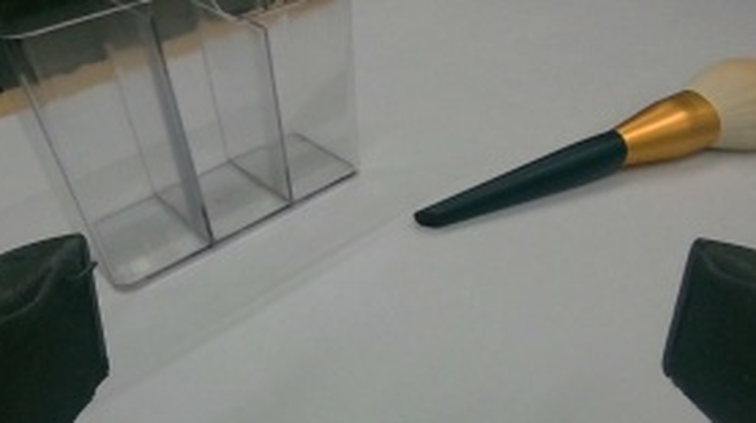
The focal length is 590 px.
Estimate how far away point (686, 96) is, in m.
0.268
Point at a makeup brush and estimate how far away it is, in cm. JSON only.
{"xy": [735, 113], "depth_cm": 26.3}
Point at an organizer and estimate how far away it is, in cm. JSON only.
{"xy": [173, 58], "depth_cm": 20.0}
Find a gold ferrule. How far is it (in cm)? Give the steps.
Position in the image: (670, 129)
Edge pixels: (627, 142), (715, 112)
Size in pixels = √((715 − 627)² + (142 − 112)²) = 93 px
True size ≈ 4.3 cm
Distance from the camera = focal length × true size ÷ size in pixels = 590 × 4.3 ÷ 93 = 27.3 cm
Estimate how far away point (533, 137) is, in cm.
30.0
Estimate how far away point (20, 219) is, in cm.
28.1
